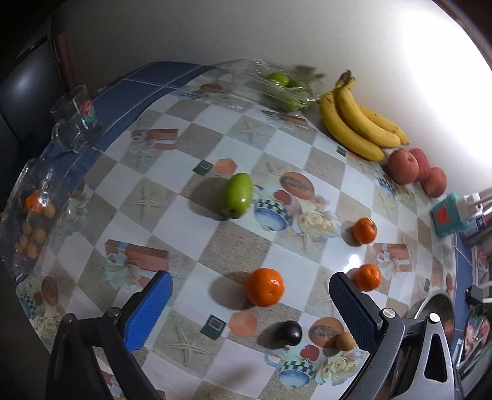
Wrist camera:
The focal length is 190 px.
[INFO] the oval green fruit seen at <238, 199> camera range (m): 0.205
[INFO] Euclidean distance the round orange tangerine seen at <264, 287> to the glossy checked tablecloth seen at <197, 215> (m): 0.117
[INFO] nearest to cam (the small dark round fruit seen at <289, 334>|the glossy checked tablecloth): small dark round fruit
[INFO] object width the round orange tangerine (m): 0.041
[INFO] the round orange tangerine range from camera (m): 0.167
